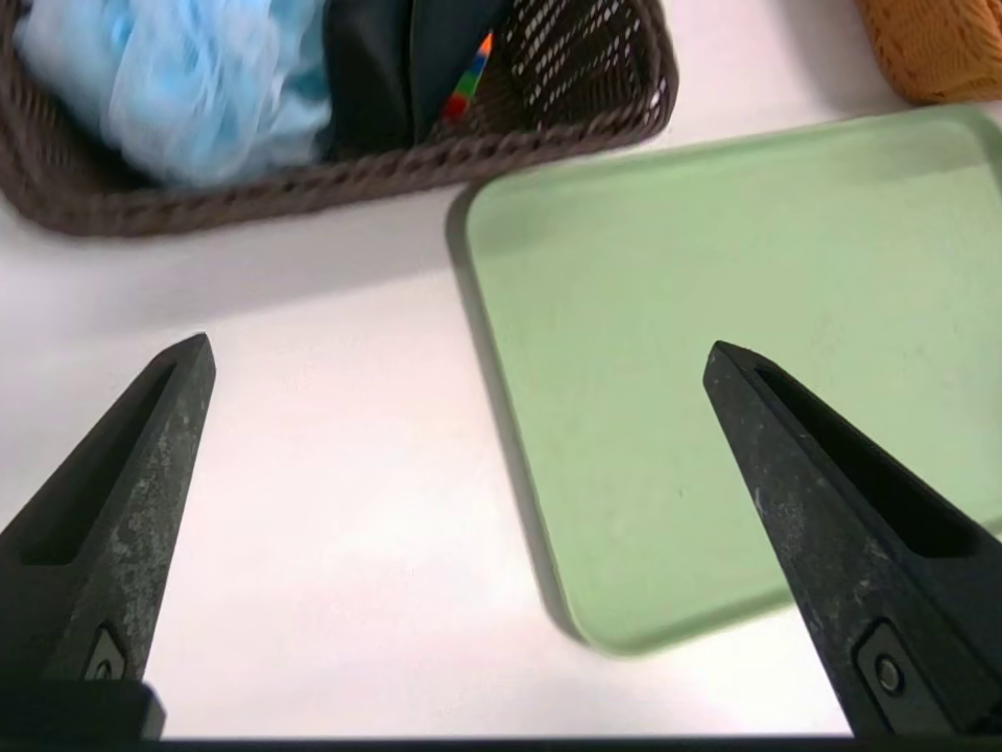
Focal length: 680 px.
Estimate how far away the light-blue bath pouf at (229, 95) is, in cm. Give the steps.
Actual size: about 11.7 cm
Edge pixels: (54, 95), (330, 95)
Size in pixels = 330 - 54 = 276 px
Distance from the camera = focal length * actual size / size in pixels = 680 * 11.7 / 276 = 28.8 cm
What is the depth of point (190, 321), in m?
0.355
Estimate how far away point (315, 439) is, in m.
0.352
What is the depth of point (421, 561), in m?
0.348
